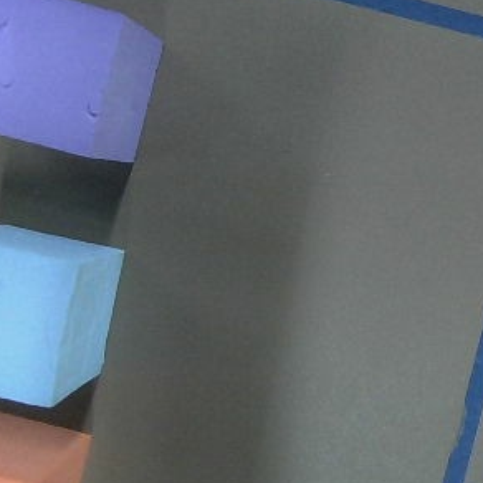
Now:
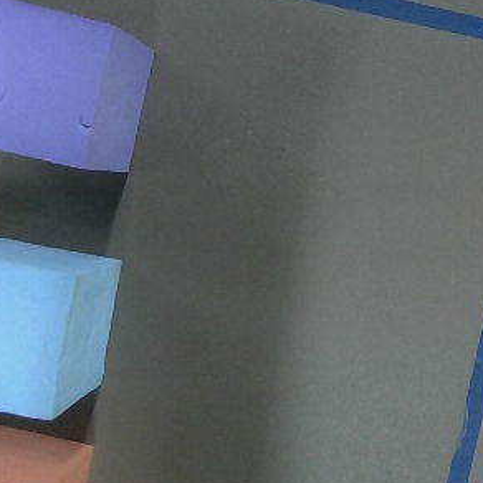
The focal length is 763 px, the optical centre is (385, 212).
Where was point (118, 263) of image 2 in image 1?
[121, 254]
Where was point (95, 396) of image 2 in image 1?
[94, 385]
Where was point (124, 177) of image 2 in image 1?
[129, 168]
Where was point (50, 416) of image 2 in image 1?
[49, 403]
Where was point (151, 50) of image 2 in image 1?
[160, 41]
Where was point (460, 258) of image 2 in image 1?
[463, 258]
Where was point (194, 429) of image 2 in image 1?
[192, 421]
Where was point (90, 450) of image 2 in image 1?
[87, 439]
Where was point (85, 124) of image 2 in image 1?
[92, 113]
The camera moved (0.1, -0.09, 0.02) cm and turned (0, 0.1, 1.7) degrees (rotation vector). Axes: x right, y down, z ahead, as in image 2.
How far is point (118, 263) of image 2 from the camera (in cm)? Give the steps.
Same point in image 1: (121, 254)
Lens distortion: small
With the camera's turn undone = (121, 254) rotated by (0, -0.1, -1.7) degrees = (121, 262)
Shift in x = 121 - 118 = 3 px, too small to triangulate
Estimated depth ≈ 36.7 cm
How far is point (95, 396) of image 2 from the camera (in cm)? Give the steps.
Same point in image 1: (94, 385)
Lens distortion: small
With the camera's turn undone = (94, 385) rotated by (0, -0.1, -1.7) degrees = (98, 394)
Shift in x = 98 - 95 = 3 px, too small to triangulate
Estimated depth ≈ 37.5 cm
